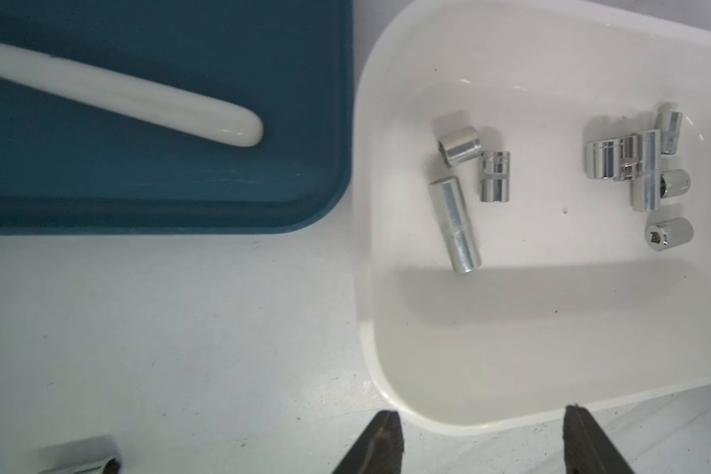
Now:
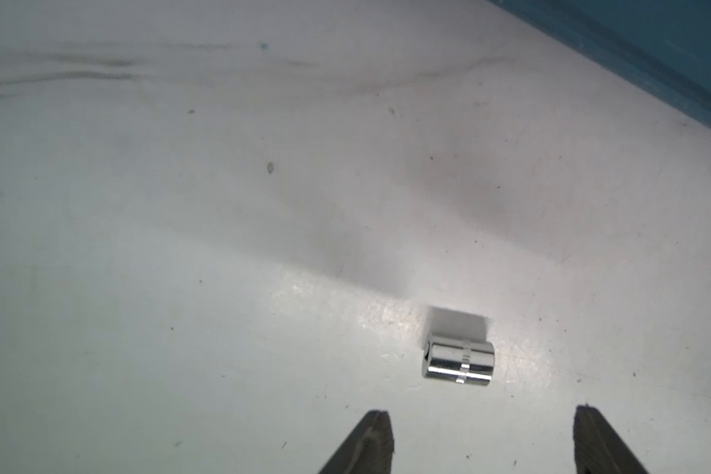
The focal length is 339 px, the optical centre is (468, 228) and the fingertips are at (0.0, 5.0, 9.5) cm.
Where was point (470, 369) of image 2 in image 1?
out of view
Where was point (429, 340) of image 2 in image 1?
out of view
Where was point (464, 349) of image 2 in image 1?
out of view
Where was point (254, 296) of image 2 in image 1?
out of view
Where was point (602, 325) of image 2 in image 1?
[232, 394]
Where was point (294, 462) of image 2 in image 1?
out of view
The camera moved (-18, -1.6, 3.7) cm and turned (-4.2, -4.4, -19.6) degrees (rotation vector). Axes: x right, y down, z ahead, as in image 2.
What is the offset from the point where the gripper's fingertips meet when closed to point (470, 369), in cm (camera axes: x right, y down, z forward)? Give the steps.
In image 1: out of view, so can't triangulate
Depth ≈ 12.6 cm
Right of the camera ≈ 0.1 cm
Down from the camera ≈ 4.9 cm
Offset = (right, down, depth) − fingertips = (0.1, 4.9, 12.6) − (0.0, 5.0, 9.5) = (0.1, -0.1, 3.1) cm
If I closed now, would that point be between the fingertips? no
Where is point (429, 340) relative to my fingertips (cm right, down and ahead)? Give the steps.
In image 1: out of view, so can't triangulate
Depth ≈ 13.0 cm
Right of the camera ≈ -1.5 cm
Down from the camera ≈ 4.0 cm
Offset = (right, down, depth) − fingertips = (-1.5, 4.0, 13.0) − (0.0, 5.0, 9.5) = (-1.5, -1.0, 3.5) cm
If I closed now, would that point be between the fingertips? no
